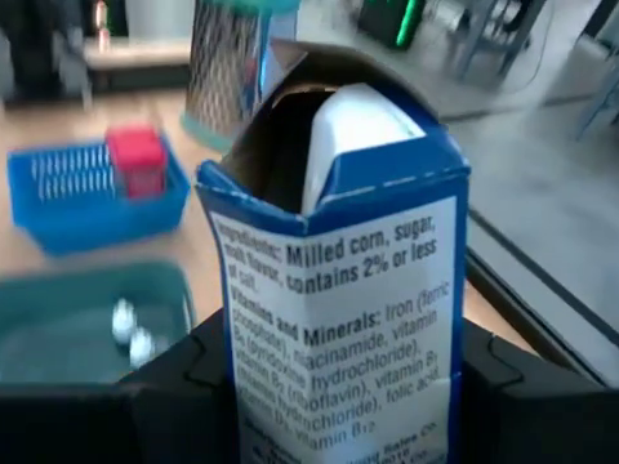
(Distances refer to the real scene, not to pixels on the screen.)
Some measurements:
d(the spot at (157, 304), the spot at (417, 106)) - 33.8 centimetres
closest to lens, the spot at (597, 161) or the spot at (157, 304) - the spot at (157, 304)
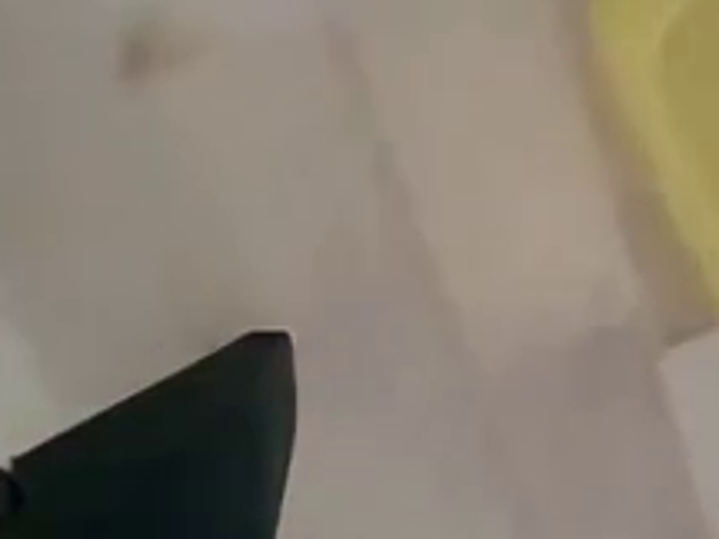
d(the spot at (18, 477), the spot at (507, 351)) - 20.9 centimetres
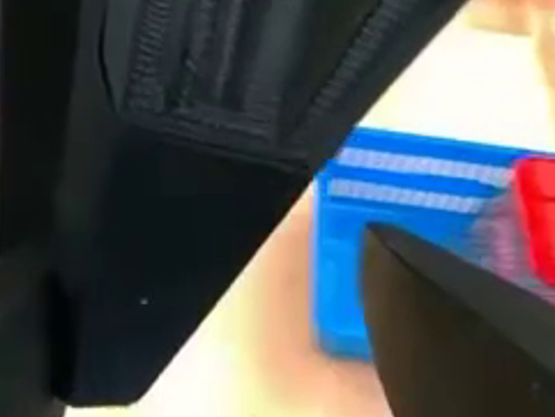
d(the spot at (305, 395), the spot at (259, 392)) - 2.2 centimetres
